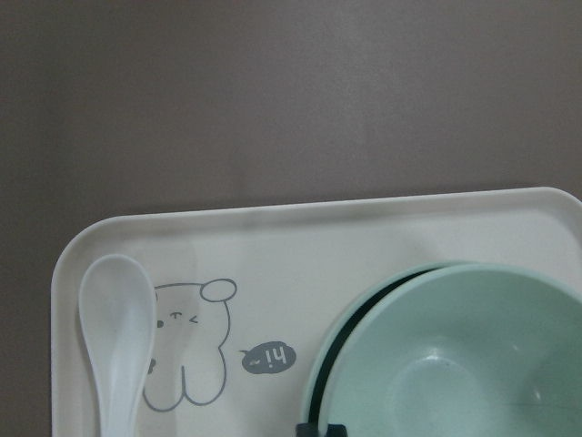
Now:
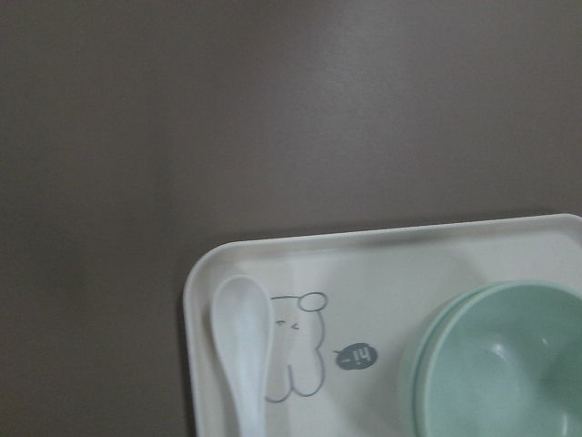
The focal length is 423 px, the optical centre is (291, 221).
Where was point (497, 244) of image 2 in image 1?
[459, 224]
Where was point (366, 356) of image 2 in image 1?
[282, 357]
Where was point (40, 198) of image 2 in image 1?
out of view
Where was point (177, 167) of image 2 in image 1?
[62, 128]
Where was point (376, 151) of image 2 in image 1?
[311, 111]
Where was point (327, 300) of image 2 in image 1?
[237, 289]
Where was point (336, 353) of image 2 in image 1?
[244, 353]
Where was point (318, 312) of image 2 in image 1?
[224, 303]
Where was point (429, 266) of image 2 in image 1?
[369, 249]
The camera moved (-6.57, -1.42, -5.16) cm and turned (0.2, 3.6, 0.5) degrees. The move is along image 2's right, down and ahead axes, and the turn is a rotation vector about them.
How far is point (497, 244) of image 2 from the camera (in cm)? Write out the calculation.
Match in image 1: (459, 224)
Lens distortion: small
Without the rotation = (459, 224) rotated by (-0.2, -3.6, -0.5) degrees = (429, 224)
Shift in x = 429 - 497 = -68 px
Pixels from centre = 429 - 291 = 138 px
Depth = (focal length * move right - pixels from centre * move ahead) / shift = (423 * (-6.57) - 138 * (-5.16)) / (-68) = (-2779.11 - (-712.08)) / (-68) = -2067.03 / (-68) = 30.4 cm
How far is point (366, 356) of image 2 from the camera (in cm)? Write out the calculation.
Match in image 1: (282, 357)
Lens distortion: small
Without the rotation = (282, 357) rotated by (-0.2, -3.6, -0.5) degrees = (257, 359)
Shift in x = 257 - 366 = -109 px
Pixels from centre = 257 - 291 = -34 px
Depth = (focal length * move right - pixels from centre * move ahead) / shift = (423 * (-6.57) - (-34) * (-5.16)) / (-109) = (-2779.11 - 175.44) / (-109) = -2954.55 / (-109) = 27.1 cm
